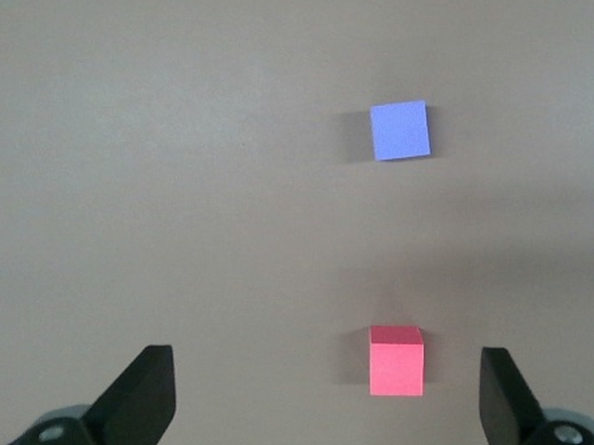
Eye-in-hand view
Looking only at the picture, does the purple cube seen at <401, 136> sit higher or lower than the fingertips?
In the picture, the purple cube seen at <401, 136> appears higher than the fingertips.
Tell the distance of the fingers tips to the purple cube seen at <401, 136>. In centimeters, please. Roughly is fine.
43 cm away.
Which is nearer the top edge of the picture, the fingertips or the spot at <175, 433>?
The fingertips are nearer the top of the picture than the spot at <175, 433>.
